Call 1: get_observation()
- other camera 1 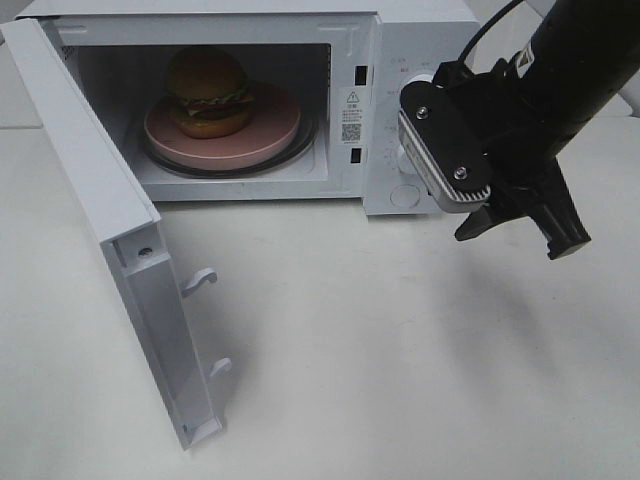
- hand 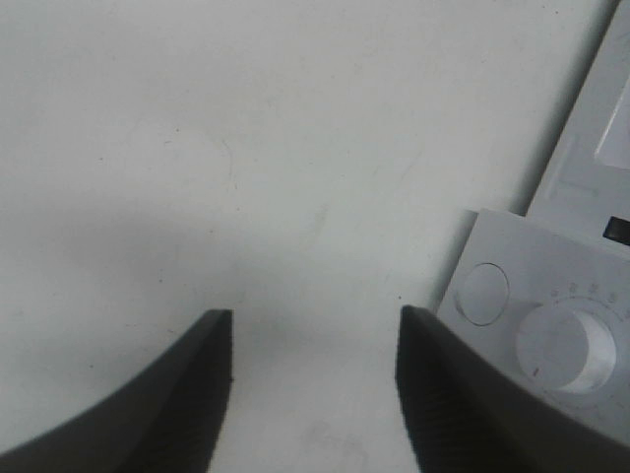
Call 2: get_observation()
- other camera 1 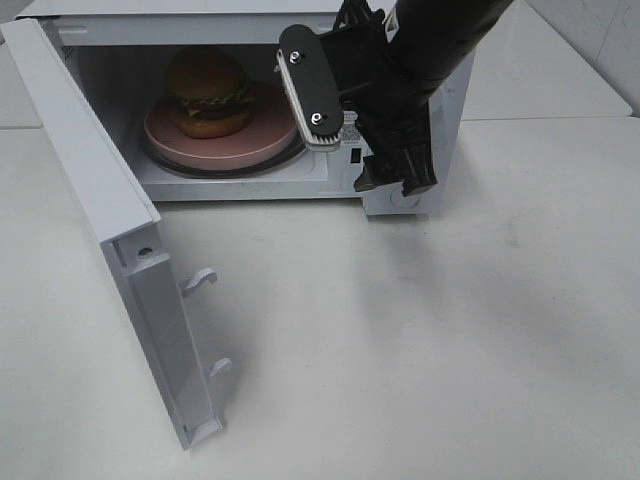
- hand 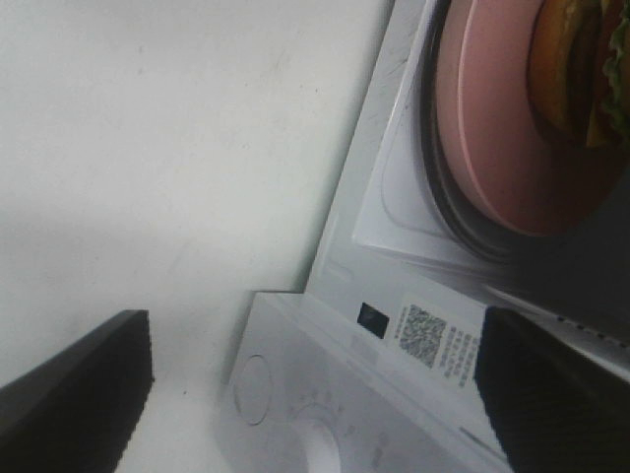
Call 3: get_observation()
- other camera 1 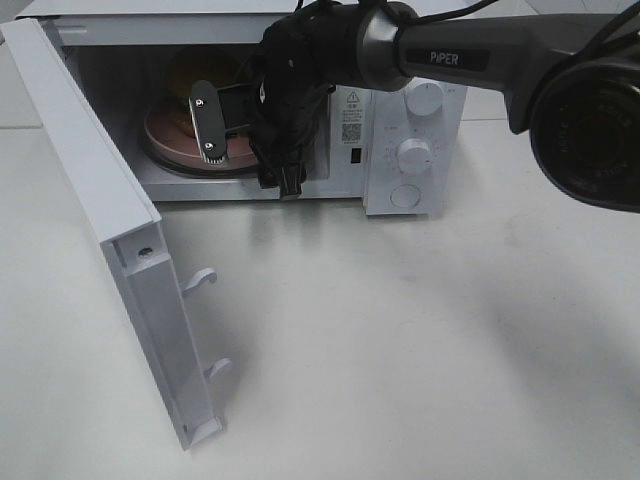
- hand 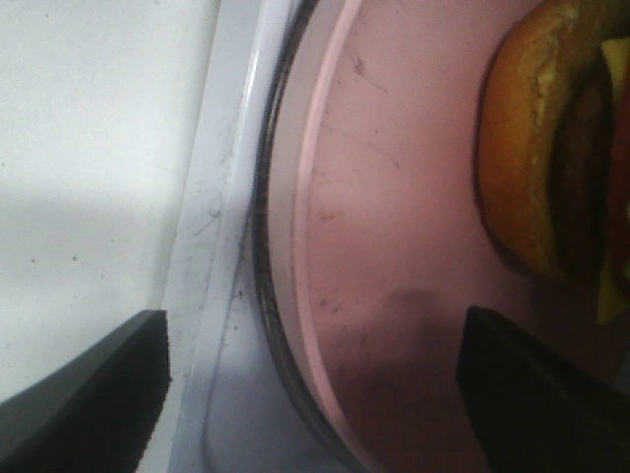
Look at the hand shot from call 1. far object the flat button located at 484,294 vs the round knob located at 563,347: flat button
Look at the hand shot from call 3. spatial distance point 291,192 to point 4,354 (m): 0.11
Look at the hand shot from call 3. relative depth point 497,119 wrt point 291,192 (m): 0.06
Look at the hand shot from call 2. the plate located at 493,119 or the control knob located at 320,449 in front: control knob
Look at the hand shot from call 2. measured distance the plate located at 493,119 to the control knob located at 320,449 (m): 0.22
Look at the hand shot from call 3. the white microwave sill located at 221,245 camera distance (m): 0.13
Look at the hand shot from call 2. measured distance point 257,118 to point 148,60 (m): 0.07
